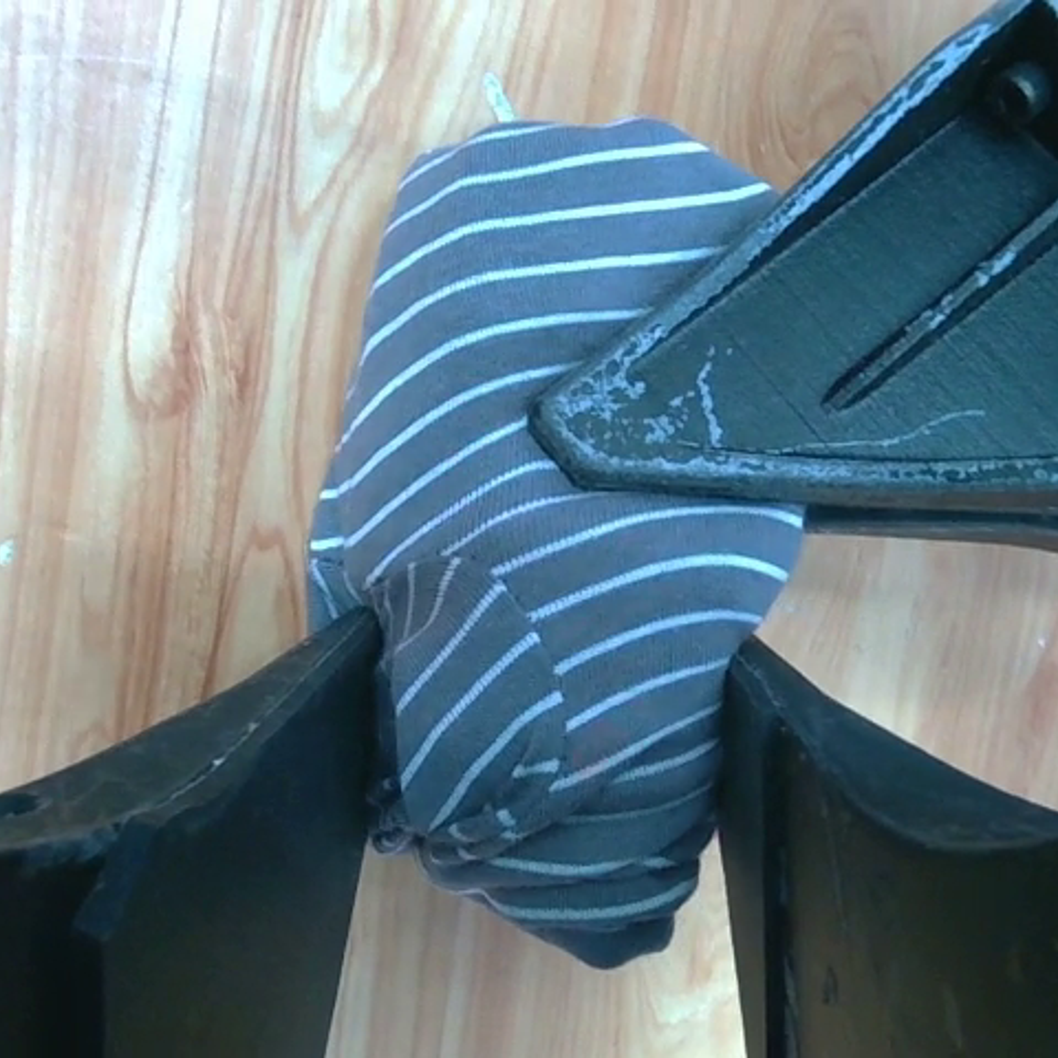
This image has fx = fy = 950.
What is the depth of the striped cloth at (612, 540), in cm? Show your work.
Physical span ≈ 6.3 cm
Opposite edges: (328, 470), (782, 582)
Span in pixels = √((782 − 328)² + (582 − 470)²) = 468 px
Depth = focal length × physical span / span in pixels = 950 × 6.3 / 468 = 12.8 cm
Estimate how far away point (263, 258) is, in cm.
13.8
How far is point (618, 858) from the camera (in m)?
0.121
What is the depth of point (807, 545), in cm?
19.2
